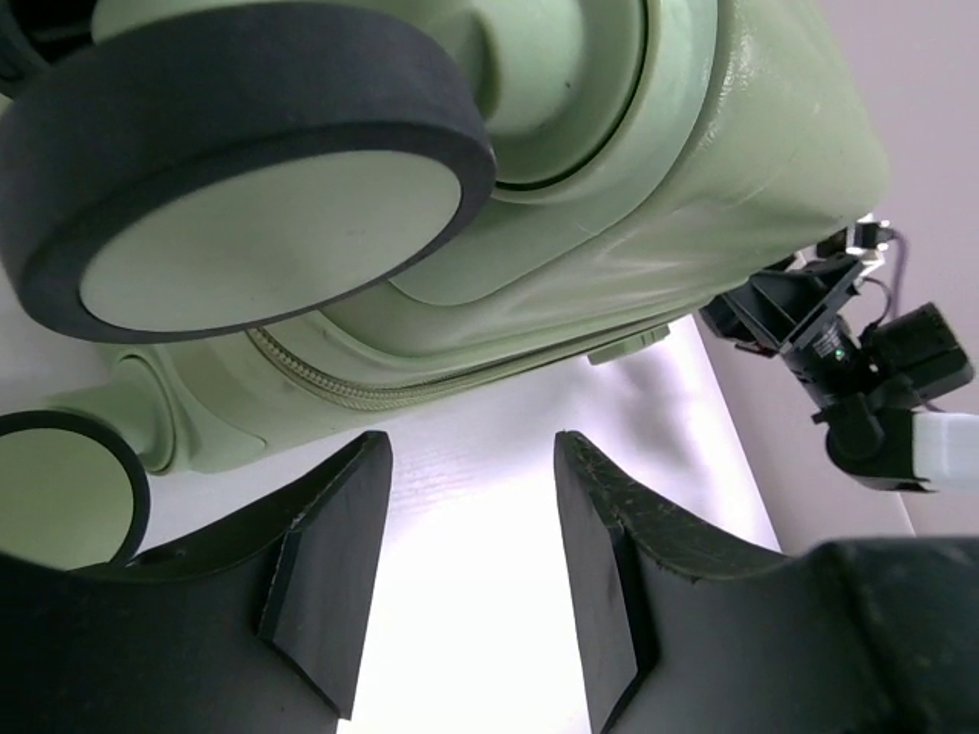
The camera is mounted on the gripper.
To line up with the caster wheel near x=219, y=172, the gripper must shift left.
